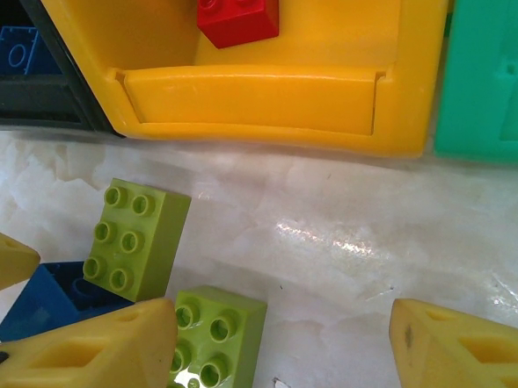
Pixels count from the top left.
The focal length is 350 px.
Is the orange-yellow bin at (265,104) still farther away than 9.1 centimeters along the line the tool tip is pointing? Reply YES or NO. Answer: NO
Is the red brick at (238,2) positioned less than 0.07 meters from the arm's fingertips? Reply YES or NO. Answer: NO
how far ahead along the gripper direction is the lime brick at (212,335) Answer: 20 millimeters
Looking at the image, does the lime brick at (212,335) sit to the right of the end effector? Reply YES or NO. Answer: NO
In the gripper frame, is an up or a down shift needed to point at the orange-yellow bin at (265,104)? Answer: up
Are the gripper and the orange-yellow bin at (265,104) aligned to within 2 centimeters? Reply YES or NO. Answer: NO
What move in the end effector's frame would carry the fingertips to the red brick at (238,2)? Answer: left 18 millimeters, up 79 millimeters, forward 93 millimeters
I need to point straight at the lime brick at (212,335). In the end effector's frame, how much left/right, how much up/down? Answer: left 26 millimeters, down 31 millimeters
